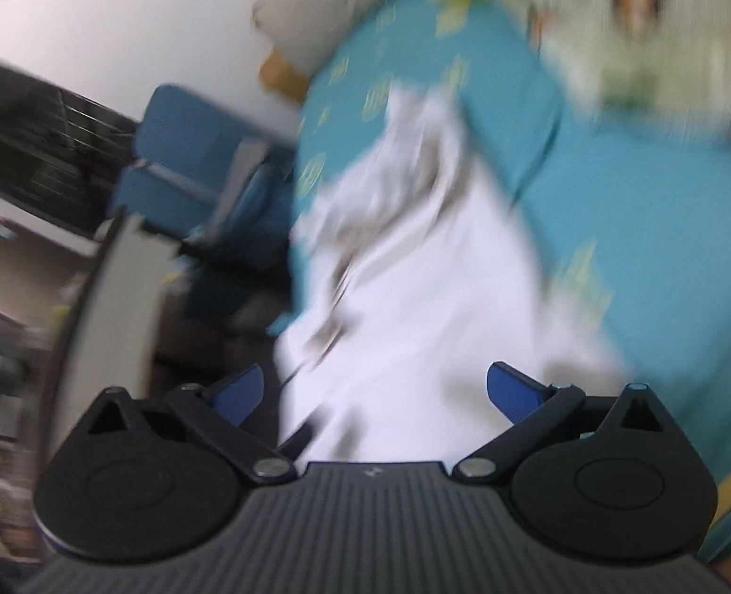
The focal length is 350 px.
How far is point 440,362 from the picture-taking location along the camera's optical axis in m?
0.25

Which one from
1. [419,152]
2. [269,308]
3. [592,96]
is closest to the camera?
[592,96]

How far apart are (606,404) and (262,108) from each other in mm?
1430

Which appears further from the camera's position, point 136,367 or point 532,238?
point 136,367

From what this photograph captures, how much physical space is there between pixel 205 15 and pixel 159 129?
495mm

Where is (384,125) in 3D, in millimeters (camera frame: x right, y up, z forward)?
(27, 262, 493)

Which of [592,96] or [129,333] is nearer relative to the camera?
[592,96]

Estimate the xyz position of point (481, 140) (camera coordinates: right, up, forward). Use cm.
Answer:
(11.6, 15.6, 31.3)

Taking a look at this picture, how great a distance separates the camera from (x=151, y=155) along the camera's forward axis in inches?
46.66

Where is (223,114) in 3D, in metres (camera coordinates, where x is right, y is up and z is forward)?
(-0.560, 0.700, 1.153)

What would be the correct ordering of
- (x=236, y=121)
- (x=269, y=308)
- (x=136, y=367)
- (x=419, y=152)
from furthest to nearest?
(x=269, y=308)
(x=236, y=121)
(x=136, y=367)
(x=419, y=152)

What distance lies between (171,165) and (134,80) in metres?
0.42

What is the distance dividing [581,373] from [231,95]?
1.41m

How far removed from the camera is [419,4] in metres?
0.60

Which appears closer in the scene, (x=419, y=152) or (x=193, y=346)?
(x=419, y=152)

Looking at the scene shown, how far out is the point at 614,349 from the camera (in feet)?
0.55

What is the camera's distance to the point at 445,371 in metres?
0.24

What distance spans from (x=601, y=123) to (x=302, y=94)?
108.1 cm

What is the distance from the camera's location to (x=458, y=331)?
24.4 cm

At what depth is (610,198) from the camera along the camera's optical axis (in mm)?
191

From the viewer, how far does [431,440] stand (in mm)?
227

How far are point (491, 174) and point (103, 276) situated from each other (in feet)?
2.53

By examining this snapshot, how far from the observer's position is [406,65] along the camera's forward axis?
516mm
